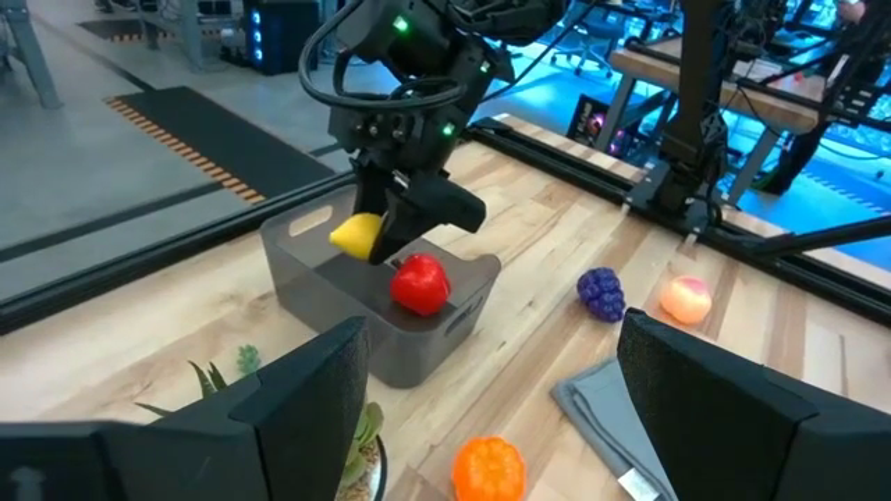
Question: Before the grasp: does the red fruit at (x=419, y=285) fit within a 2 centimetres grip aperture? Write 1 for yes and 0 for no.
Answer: 0

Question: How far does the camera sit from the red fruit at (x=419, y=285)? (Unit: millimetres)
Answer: 430 millimetres.

